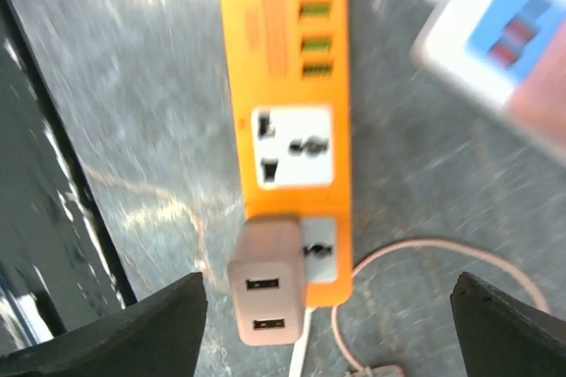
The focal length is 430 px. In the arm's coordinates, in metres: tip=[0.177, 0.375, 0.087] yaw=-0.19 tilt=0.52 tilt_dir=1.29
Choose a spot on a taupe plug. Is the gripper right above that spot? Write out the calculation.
Taupe plug: pixel (266, 283)
Where the gripper would land: (325, 229)
Offset right in the image: about -0.024 m
Offset up in the image: about -0.007 m
Image right, in the arm's axes = (cos(yaw), sin(yaw)) = (cos(-0.19), sin(-0.19)) = (0.982, -0.189)
Image up, in the arm's axes = (-sin(yaw), cos(yaw)) = (0.189, 0.982)
Move = offset right * image right + offset up * image up = -0.024 * (0.982, -0.189) + (-0.007) * (0.189, 0.982) = (-0.025, -0.002) m
Goal = tip + move = (0.177, 0.375) + (-0.025, -0.002) = (0.152, 0.373) m
Length of the move = sqrt((-0.025)^2 + (-0.002)^2) = 0.025 m
Lined up (within 0.02 m)? 0.025 >= 0.02, so no
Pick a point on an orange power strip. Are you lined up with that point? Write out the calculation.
Orange power strip: pixel (288, 125)
Where the gripper would land: (325, 229)
Offset right in the image: about -0.015 m
Offset up in the image: about 0.047 m
Image right, in the arm's axes = (cos(yaw), sin(yaw)) = (cos(-0.19), sin(-0.19)) = (0.982, -0.189)
Image up, in the arm's axes = (-sin(yaw), cos(yaw)) = (0.189, 0.982)
Move = offset right * image right + offset up * image up = -0.015 * (0.982, -0.189) + 0.047 * (0.189, 0.982) = (-0.006, 0.049) m
Goal = tip + move = (0.177, 0.375) + (-0.006, 0.049) = (0.171, 0.424) m
Length of the move = sqrt((-0.006)^2 + 0.049^2) = 0.049 m
Lined up (within 0.02 m)? 0.049 >= 0.02, so no
